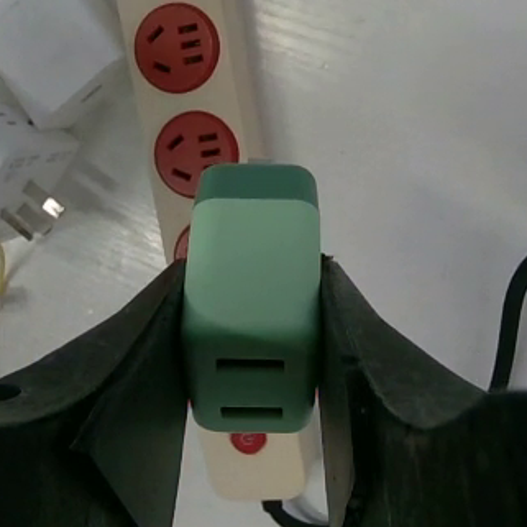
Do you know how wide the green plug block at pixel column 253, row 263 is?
25 mm
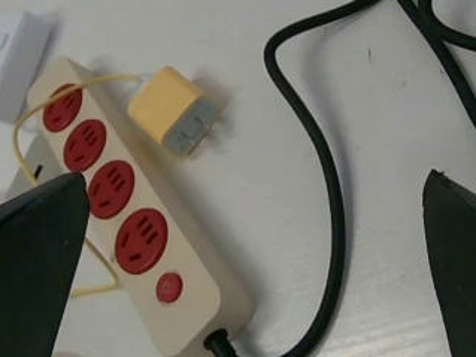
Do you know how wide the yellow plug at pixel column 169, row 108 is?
49 mm
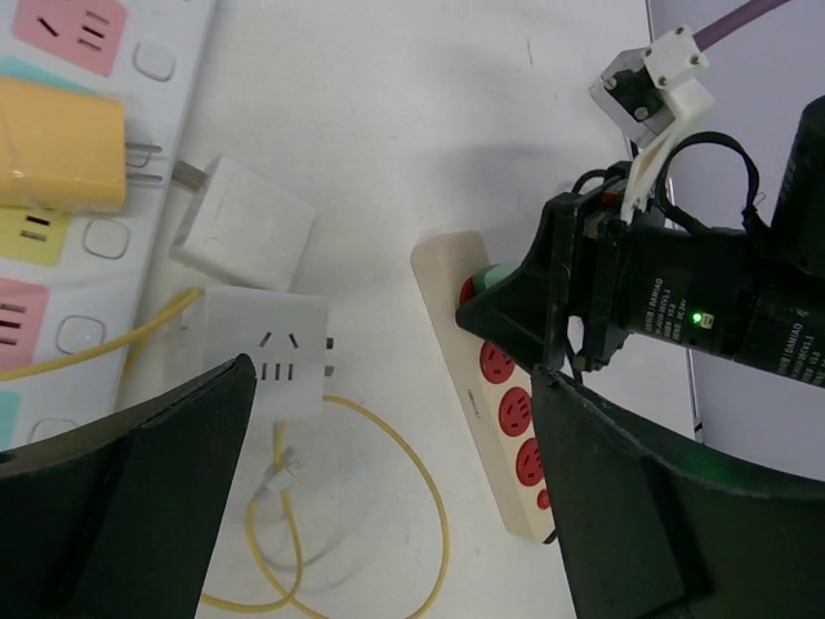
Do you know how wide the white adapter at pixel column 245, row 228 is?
58 mm
